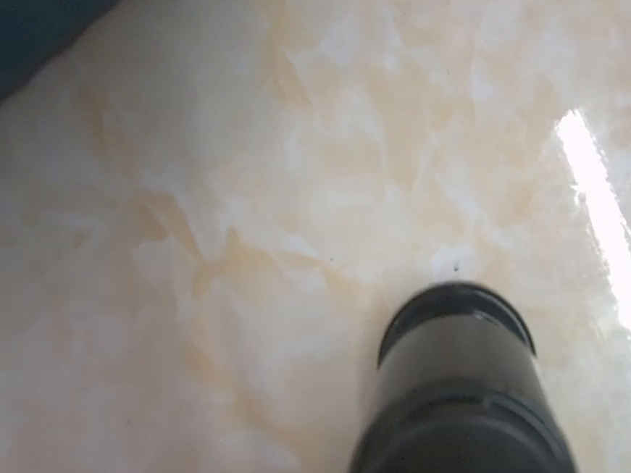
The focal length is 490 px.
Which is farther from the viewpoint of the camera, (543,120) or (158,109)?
(158,109)

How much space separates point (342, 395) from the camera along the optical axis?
0.130 metres

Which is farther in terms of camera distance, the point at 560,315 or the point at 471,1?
the point at 471,1

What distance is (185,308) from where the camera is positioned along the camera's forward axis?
0.474 feet

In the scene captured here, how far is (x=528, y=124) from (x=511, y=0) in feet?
0.117

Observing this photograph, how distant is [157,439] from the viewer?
14.0 centimetres

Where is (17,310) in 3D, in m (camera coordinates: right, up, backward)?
(-0.077, -0.019, -0.156)

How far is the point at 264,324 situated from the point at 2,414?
0.071 meters

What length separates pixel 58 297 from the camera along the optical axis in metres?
0.154

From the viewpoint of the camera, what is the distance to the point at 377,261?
0.133 meters

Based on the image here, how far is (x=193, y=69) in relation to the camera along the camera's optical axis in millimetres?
156

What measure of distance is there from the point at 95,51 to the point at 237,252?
6.9cm

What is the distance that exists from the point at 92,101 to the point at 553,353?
14.5cm

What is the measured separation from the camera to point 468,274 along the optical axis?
126mm

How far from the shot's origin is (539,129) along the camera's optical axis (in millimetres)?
128

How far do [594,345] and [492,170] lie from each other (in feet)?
0.173

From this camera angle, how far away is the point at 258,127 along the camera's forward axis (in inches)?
5.83

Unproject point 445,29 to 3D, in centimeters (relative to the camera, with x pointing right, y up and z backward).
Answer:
(3.8, 5.6, -13.9)

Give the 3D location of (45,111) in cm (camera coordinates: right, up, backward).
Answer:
(-7.2, 3.2, -16.4)

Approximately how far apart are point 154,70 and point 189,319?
6.8cm
